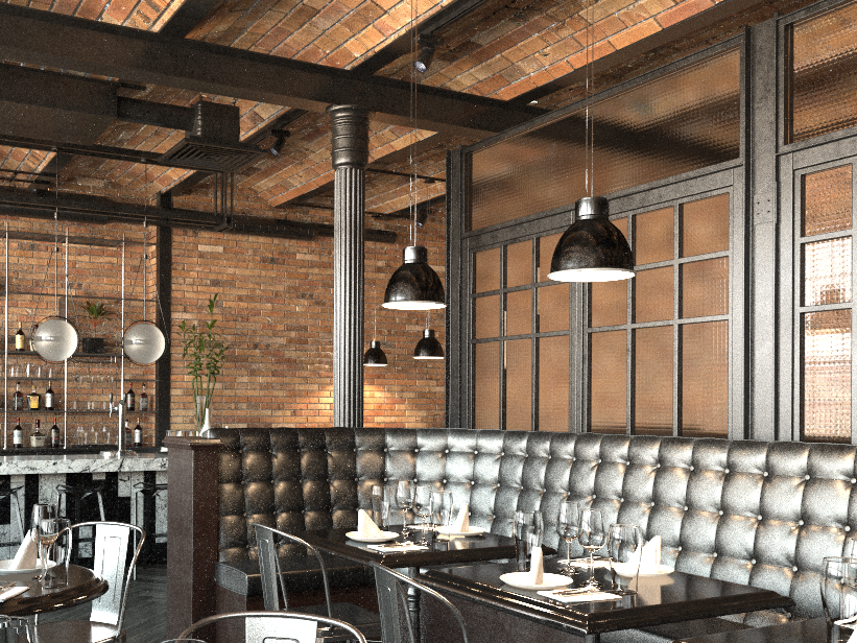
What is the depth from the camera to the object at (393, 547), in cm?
377.7
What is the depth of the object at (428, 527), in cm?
440.4
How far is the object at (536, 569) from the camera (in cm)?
300.8
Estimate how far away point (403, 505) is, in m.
4.12
